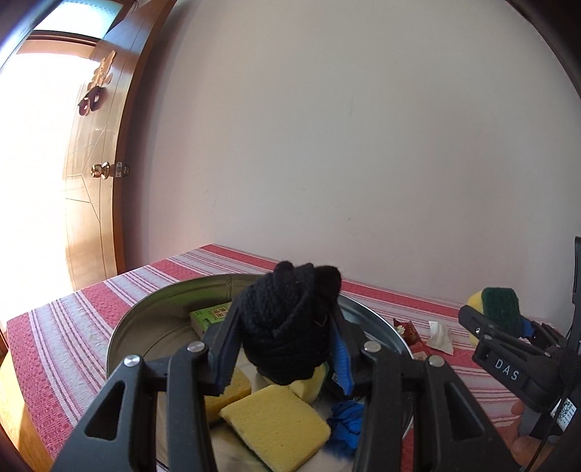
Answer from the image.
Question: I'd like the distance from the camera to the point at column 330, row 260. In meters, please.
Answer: 0.522 meters

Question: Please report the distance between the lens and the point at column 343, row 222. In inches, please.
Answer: 19.3 inches

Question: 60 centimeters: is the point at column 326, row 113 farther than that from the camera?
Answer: No

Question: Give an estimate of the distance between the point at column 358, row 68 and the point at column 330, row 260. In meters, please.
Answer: 0.489 meters

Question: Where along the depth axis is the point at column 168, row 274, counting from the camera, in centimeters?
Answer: 39.2 centimeters

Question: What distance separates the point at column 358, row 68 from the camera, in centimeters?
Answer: 38.4 centimeters

